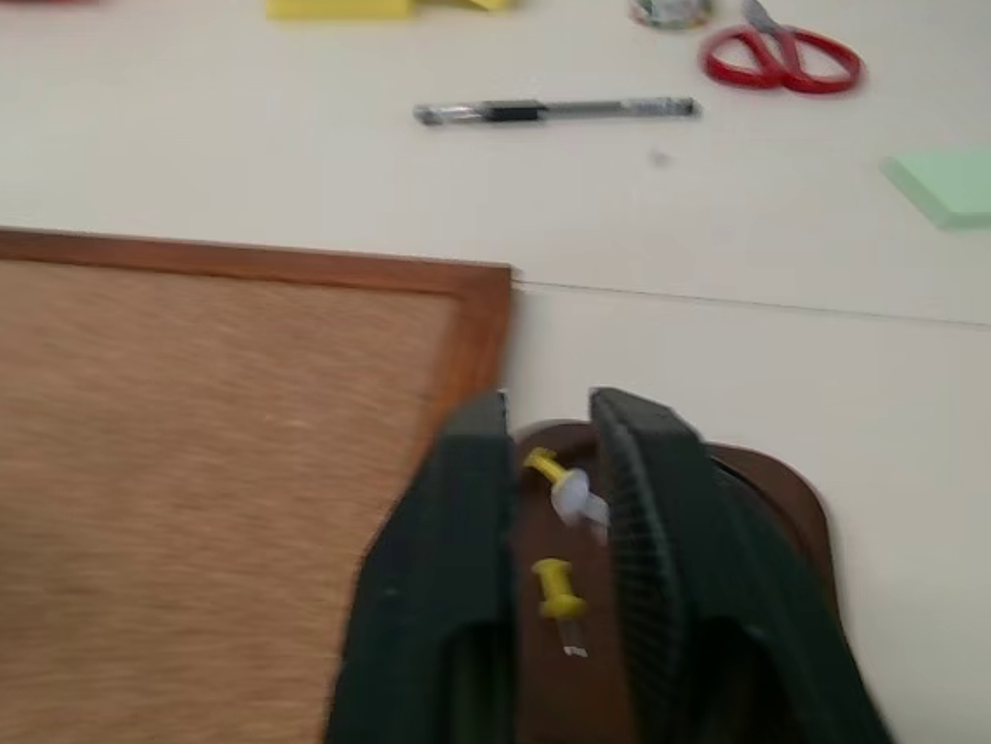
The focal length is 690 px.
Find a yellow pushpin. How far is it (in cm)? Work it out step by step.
Pixel: (571, 498)
Edges: (553, 505), (589, 480)
Span in the image = sqrt((589 - 553)**2 + (505 - 480)**2) = 44 px
Physical span ~ 1.2 cm
Distance = focal length * physical span / span in the image = 690 * 1.2 / 44 = 18.8 cm
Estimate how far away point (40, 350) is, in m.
0.23
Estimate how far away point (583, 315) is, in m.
0.25
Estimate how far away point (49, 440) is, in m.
0.20
